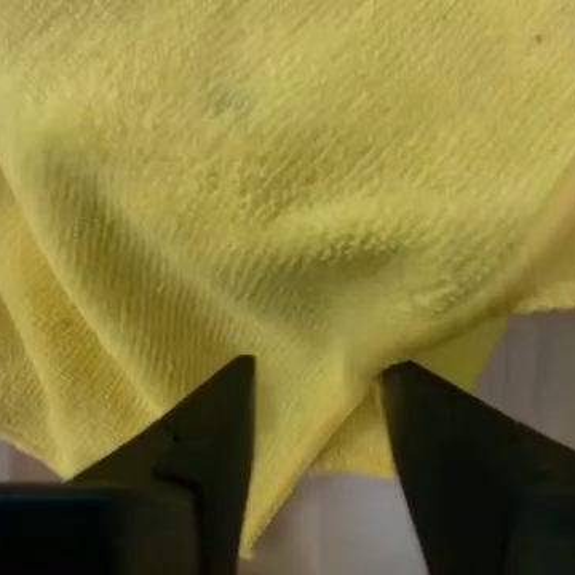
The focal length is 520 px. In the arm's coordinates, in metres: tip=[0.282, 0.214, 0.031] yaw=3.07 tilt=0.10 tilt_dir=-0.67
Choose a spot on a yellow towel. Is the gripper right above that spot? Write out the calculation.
Yellow towel: at (115, 192)
Where the gripper would land: (329, 377)
Error right in the picture ≈ -0.045 m
Error up in the picture ≈ 0.039 m
Picture right, in the arm's axes = (cos(yaw), sin(yaw)) = (cos(3.07), sin(3.07)) = (-0.997, 0.072)
Picture up, in the arm's axes = (-sin(yaw), cos(yaw)) = (-0.072, -0.997)
Move = error right * picture right + error up * picture up = -0.045 * (-0.997, 0.072) + 0.039 * (-0.072, -0.997) = (0.042, -0.042) m
Goal = tip + move = (0.282, 0.214) + (0.042, -0.042) = (0.324, 0.172) m
Distance to move = sqrt(0.042^2 + (-0.042)^2) = 0.059 m
Lined up (within 0.02 m)? 0.059 >= 0.02, so no
